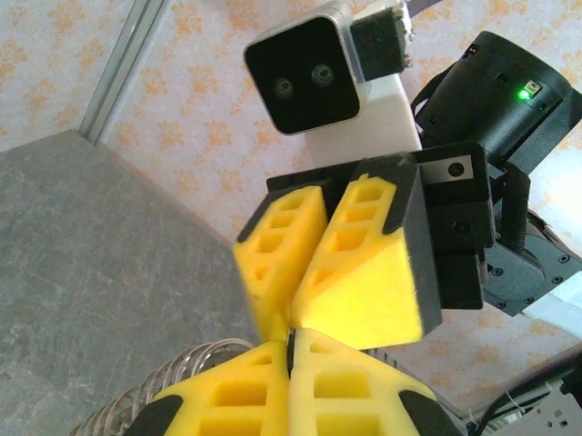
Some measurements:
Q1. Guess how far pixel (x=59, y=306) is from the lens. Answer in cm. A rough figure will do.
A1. About 43 centimetres

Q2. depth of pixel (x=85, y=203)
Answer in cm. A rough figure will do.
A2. About 56 centimetres

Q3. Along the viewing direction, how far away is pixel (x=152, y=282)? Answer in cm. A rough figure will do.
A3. About 54 centimetres

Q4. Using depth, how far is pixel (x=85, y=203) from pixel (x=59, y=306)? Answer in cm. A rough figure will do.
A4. About 19 centimetres

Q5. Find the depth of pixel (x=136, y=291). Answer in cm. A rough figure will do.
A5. About 51 centimetres

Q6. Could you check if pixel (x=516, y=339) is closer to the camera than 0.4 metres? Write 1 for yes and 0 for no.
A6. 0

